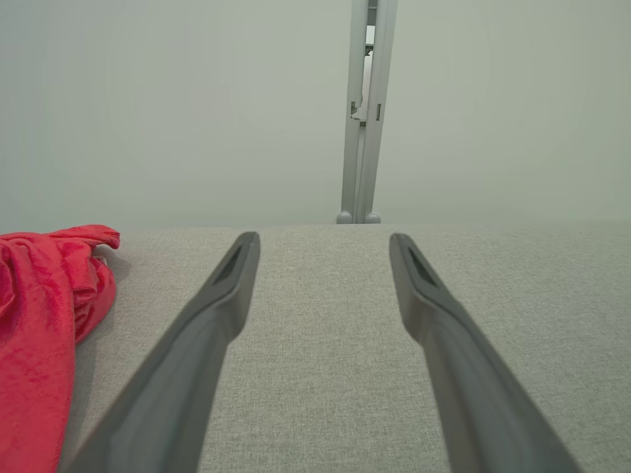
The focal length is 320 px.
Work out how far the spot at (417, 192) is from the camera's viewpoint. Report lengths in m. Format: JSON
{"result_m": 0.788}
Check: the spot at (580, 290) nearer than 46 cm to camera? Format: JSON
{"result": true}
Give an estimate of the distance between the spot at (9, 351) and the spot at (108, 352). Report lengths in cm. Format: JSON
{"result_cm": 7.3}
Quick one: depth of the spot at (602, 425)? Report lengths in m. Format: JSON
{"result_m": 0.222}
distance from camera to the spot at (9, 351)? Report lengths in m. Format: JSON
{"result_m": 0.204}
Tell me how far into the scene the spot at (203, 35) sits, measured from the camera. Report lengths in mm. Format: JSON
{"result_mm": 593}
